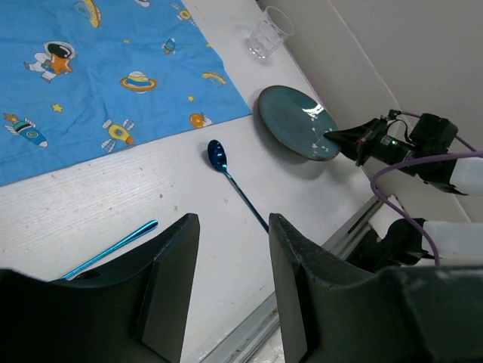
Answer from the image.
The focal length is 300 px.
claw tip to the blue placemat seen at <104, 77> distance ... 40 centimetres
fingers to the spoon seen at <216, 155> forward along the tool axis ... 26 centimetres
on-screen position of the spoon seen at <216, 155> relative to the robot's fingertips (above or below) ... Above
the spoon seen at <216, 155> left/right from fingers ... Left by 4 centimetres
